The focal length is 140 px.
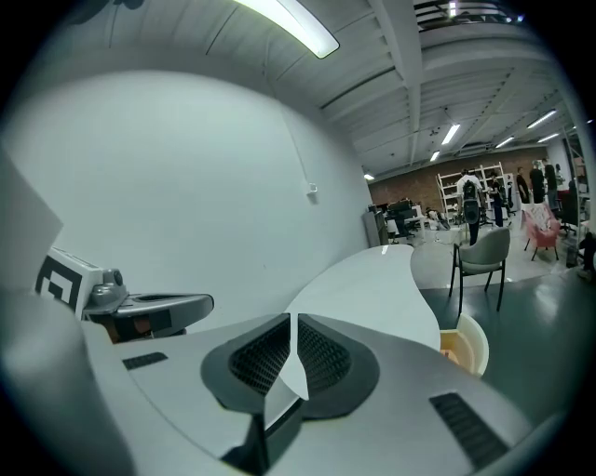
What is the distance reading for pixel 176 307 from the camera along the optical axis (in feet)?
0.358

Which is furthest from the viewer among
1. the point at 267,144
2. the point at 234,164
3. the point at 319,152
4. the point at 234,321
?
the point at 319,152

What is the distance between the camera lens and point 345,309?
504 mm

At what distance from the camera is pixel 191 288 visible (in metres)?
0.410

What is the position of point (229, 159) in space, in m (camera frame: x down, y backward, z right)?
(-0.392, -0.558, -0.301)

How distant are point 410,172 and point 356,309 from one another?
6147 millimetres

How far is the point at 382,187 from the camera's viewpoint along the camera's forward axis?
4.831 metres

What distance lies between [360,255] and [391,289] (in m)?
0.564

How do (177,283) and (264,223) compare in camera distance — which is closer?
(177,283)

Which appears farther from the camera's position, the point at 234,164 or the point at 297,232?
the point at 297,232

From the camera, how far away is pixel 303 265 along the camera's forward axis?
823 mm

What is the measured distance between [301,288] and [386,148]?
4.248 m

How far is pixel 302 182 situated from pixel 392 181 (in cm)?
556.4

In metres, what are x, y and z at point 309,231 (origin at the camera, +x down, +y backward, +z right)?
(-0.082, -0.905, 0.093)

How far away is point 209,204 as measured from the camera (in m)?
0.489

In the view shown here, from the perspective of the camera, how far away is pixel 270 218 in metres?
0.695

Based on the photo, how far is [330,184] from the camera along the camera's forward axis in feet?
3.934

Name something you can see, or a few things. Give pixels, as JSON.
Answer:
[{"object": "drawer", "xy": [461, 350]}]
